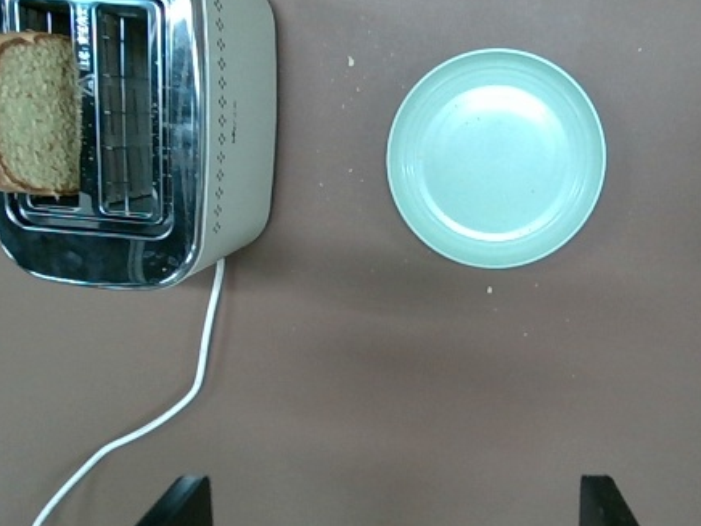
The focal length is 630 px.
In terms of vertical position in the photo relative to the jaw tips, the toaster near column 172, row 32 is further up.
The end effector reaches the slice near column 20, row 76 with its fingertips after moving 0.255 m left, 0.154 m up and 0.242 m forward.
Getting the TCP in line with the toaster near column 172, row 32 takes 0.163 m left and 0.184 m up.
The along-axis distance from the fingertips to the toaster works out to 0.257 m.
